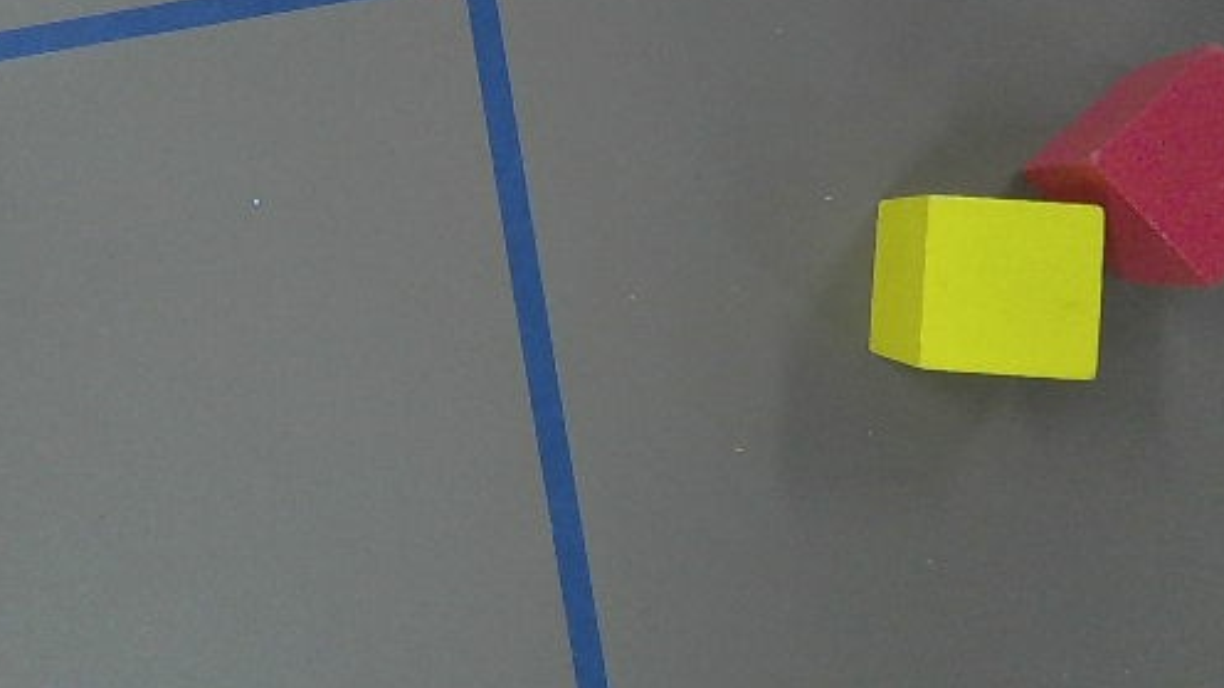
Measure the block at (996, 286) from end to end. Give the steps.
Actual size: about 6.4 cm
Edges: (875, 279), (1099, 293)
Apparent size = sqrt((1099 - 875)^2 + (293 - 279)^2) = 224 px
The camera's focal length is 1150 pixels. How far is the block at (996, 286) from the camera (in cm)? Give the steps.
Distance = focal length * actual size / apparent size = 1150 * 6.4 / 224 = 32.9 cm
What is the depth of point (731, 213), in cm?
37.7
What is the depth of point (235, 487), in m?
0.383
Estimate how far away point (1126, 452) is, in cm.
36.7
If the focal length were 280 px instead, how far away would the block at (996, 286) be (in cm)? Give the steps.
Distance = focal length * actual size / apparent size = 280 * 6.4 / 224 = 8.0 cm
